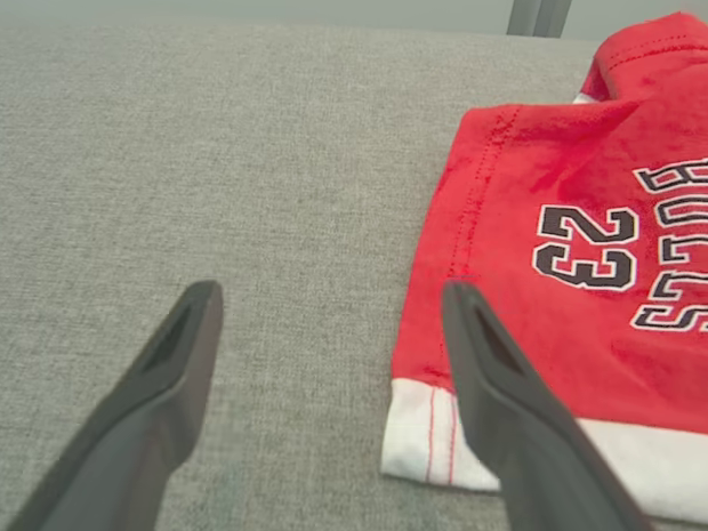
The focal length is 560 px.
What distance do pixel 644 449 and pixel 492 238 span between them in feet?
0.246

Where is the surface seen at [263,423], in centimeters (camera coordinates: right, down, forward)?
(-2.3, 4.1, 14.2)

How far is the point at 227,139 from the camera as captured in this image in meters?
0.228

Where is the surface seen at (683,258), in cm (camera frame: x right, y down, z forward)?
(9.8, -0.2, 17.0)

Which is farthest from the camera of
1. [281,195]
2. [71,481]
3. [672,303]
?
[281,195]

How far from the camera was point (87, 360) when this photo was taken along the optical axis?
0.151 meters

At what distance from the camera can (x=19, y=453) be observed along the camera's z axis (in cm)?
13.2

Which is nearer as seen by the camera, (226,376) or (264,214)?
(226,376)

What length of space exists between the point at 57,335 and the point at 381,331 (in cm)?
9.4

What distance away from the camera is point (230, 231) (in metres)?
0.189

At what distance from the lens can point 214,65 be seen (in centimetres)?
27.7

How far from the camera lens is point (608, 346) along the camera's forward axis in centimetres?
15.6

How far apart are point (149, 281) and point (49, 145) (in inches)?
3.72

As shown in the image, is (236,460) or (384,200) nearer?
(236,460)

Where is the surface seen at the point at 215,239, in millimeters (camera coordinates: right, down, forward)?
(-46, -9, 186)

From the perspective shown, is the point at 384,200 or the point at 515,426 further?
the point at 384,200

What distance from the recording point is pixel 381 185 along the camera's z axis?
211 millimetres

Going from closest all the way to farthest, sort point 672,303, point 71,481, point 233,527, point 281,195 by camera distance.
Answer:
point 71,481, point 233,527, point 672,303, point 281,195

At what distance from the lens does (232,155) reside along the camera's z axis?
0.220m

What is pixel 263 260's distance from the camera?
0.593 feet

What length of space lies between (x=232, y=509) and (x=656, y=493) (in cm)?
9.9

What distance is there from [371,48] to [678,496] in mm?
253

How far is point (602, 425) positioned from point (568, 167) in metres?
0.099
